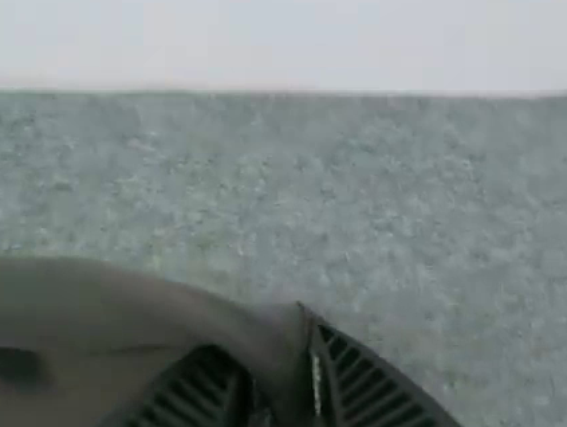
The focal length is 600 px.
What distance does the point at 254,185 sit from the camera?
0.399 m

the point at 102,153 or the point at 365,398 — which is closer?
the point at 365,398

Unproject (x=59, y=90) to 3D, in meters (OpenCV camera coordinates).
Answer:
(-0.165, -0.091, 0.462)

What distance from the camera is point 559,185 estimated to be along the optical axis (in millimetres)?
438

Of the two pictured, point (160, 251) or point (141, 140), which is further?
point (141, 140)

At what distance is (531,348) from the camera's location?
0.347 metres

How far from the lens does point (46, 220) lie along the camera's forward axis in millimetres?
362

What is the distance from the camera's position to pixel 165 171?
0.397 meters

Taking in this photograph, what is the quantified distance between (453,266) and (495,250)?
0.115 ft

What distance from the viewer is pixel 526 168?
0.445 meters

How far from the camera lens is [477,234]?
15.63 inches

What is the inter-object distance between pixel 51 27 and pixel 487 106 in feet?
1.094

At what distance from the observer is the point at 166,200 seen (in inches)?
15.04

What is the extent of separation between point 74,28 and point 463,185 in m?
0.294

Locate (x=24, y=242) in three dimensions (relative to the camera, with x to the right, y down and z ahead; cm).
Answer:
(-14.4, 1.6, 35.1)

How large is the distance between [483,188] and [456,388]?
15.9cm

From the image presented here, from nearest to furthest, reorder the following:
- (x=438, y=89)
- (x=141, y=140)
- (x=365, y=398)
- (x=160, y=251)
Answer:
1. (x=365, y=398)
2. (x=160, y=251)
3. (x=141, y=140)
4. (x=438, y=89)
